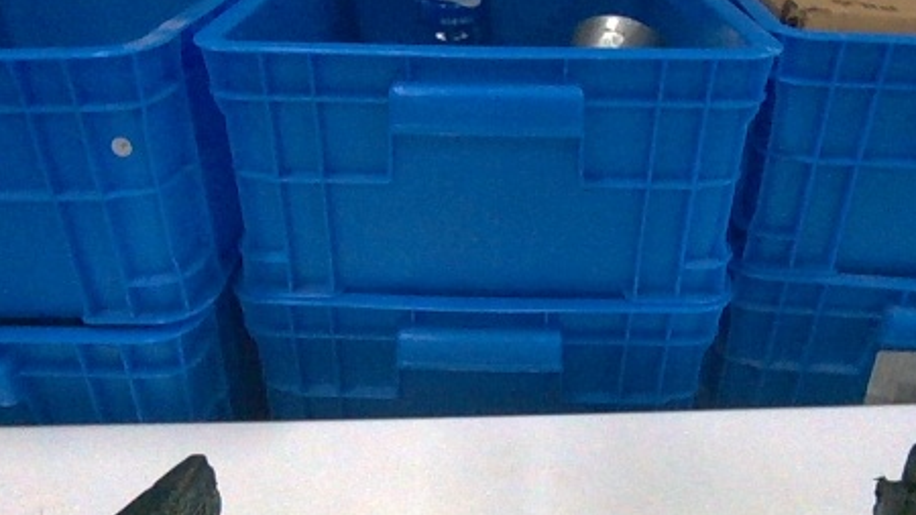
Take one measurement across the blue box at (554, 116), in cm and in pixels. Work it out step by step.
True span ≈ 28.8 cm
Opposite edges: (226, 116), (752, 116)
Span in pixels = 752 − 226 = 526 px
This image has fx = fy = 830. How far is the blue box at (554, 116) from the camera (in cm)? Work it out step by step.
Distance from the camera = focal length × true span / span in pixels = 830 × 28.8 / 526 = 45.4 cm
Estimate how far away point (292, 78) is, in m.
0.437
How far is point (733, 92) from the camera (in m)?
0.445
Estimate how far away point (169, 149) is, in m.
0.442
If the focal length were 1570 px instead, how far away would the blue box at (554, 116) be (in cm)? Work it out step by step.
Distance from the camera = focal length × true span / span in pixels = 1570 × 28.8 / 526 = 86.0 cm
